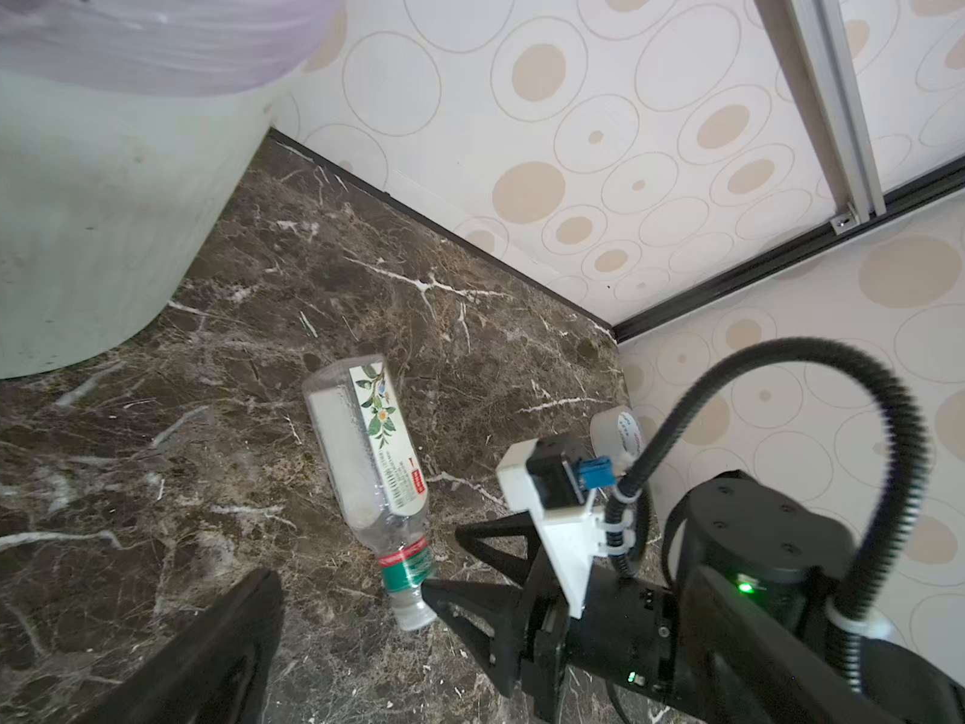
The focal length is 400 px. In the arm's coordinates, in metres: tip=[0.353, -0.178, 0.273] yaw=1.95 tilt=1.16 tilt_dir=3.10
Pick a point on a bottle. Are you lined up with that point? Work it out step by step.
Bottle: at (353, 403)
Where the gripper would land if it went straight down: (198, 611)
Gap right in the picture ≈ 0.051 m
Gap up in the picture ≈ 0.128 m
Picture right, in the arm's axes = (cos(yaw), sin(yaw)) = (cos(1.95), sin(1.95)) = (-0.370, 0.929)
Picture up, in the arm's axes = (-sin(yaw), cos(yaw)) = (-0.929, -0.370)
Move = gap right × picture right + gap up × picture up = 0.051 × (-0.370, 0.929) + 0.128 × (-0.929, -0.370) = (-0.138, 0.000) m
New position = tip + move = (0.353, -0.178) + (-0.138, 0.000) = (0.215, -0.178) m
Distance to move = √((-0.138)² + 0.000²) = 0.138 m
Lined up (within 0.02 m)? 0.138 ≥ 0.02, so no
